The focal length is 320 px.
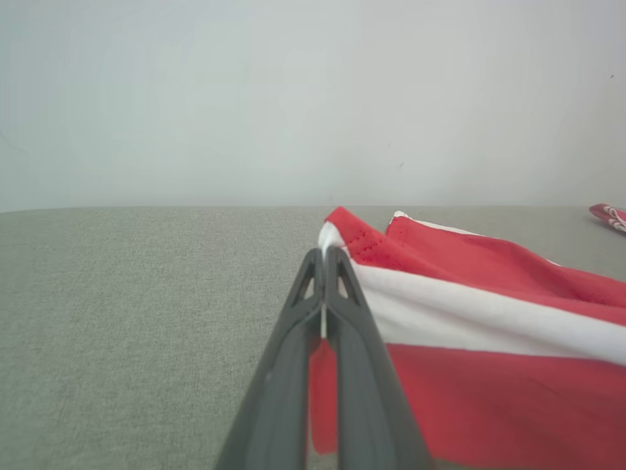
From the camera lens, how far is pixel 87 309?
0.23 metres

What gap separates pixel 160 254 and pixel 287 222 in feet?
0.45

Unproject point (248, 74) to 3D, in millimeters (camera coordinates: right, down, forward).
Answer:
(-93, -234, 472)

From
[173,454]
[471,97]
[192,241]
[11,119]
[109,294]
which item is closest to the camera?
[173,454]

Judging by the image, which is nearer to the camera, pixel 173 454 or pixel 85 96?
pixel 173 454

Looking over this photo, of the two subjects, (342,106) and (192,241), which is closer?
(192,241)

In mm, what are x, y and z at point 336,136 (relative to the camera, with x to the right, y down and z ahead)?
(41, -166, 542)

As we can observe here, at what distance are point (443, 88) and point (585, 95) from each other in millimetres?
311

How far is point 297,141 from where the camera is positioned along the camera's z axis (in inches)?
21.05

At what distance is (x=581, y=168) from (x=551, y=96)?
0.21 metres

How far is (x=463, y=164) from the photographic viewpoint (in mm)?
616

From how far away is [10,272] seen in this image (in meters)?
0.26

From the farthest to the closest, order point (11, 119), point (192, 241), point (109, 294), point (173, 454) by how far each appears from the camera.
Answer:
point (11, 119) > point (192, 241) > point (109, 294) > point (173, 454)

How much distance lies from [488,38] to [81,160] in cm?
66.7

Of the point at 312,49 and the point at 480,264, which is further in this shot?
the point at 312,49

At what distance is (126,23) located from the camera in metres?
0.41

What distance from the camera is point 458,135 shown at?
1.910ft

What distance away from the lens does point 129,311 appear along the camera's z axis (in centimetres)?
23.5

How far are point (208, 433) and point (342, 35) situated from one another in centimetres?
51.0

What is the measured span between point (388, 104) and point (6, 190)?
2.027 feet

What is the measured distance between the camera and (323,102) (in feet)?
1.68

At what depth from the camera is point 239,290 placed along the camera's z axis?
0.858ft

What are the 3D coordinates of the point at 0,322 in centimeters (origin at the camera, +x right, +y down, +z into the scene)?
(-22.4, 6.2, 21.9)
